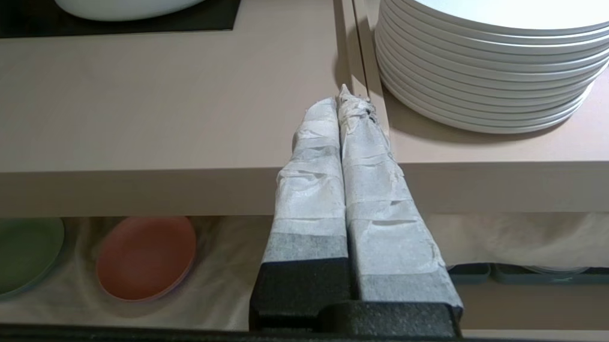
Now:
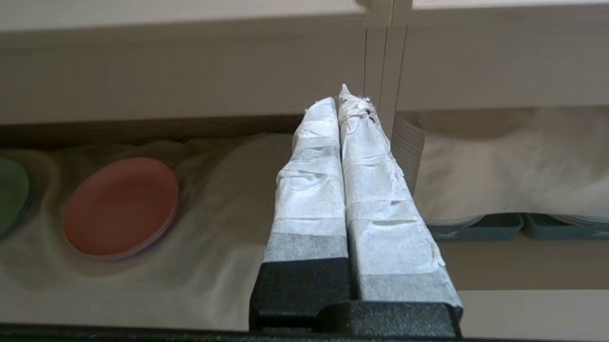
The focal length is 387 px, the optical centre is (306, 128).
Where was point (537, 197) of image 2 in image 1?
[500, 253]
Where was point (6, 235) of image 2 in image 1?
[46, 277]
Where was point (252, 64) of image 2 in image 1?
[270, 192]
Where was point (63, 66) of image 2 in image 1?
[128, 191]
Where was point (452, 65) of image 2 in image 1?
[417, 193]
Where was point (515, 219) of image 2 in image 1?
[483, 268]
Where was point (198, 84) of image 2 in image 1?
[228, 202]
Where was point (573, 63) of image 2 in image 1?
[507, 192]
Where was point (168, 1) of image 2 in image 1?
[207, 144]
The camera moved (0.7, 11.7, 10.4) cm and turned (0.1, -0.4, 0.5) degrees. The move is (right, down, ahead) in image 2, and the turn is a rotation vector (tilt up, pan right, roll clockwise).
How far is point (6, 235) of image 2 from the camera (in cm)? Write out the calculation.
Same point in image 1: (46, 277)
Lens distortion: small
With the camera's turn undone = (46, 277) rotated by (-0.1, 0.4, -0.5) degrees = (51, 279)
Disparity in x = 51 - 6 = 45 px
Pixels from centre = 51 - 306 = -255 px
Depth = (focal length × move right - pixels from centre × move ahead) / disparity = (387 × 0.7 - (-255) × 10.4) / 45 = (270.9 - (-2652)) / 45 = 2922.9 / 45 = 65.0 cm
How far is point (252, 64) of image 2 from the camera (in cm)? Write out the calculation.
Same point in image 1: (270, 192)
Lens distortion: small
With the camera's turn undone = (270, 192) rotated by (-0.1, 0.4, -0.5) degrees = (273, 193)
Disparity in y = 193 - 64 = 129 px
Pixels from centre = 193 - 128 = 65 px
Depth = (focal length × move down - pixels from centre × move ahead) / disparity = (387 × 11.7 - 65 × 10.4) / 129 = (4527.9 - 676) / 129 = 3851.9 / 129 = 29.9 cm
